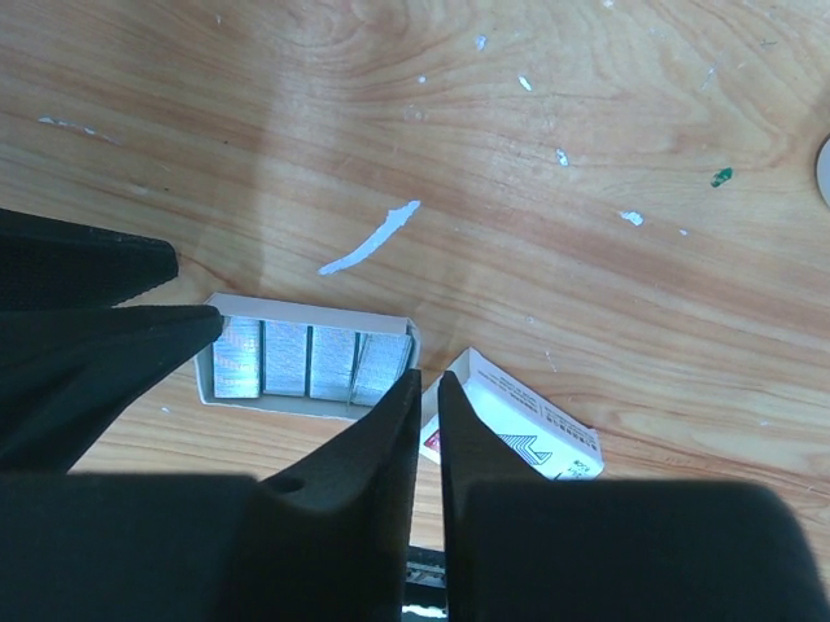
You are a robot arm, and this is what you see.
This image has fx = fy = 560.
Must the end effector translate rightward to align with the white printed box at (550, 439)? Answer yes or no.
yes
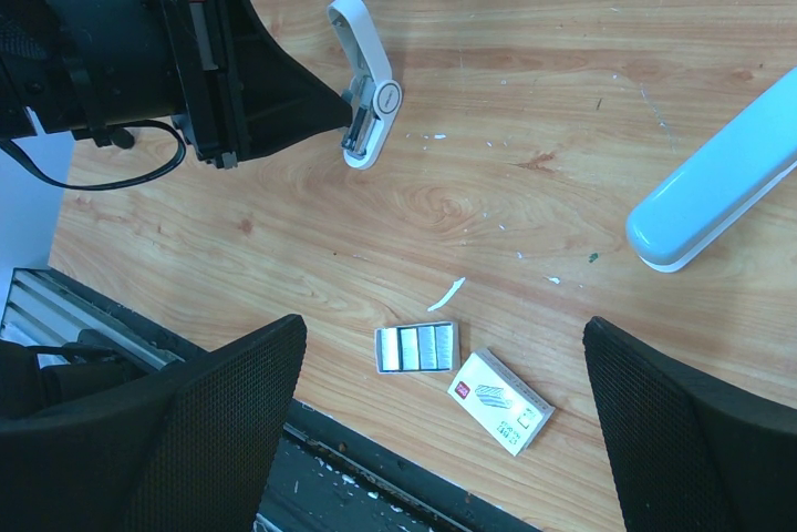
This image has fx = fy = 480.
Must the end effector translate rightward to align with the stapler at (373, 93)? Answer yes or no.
no
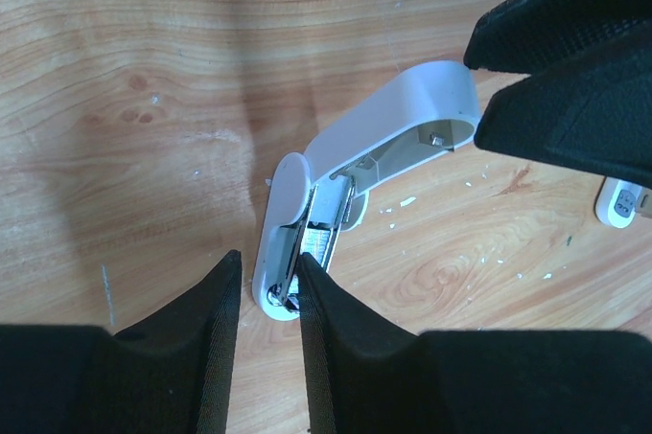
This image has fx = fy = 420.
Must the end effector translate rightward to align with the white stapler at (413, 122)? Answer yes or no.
yes
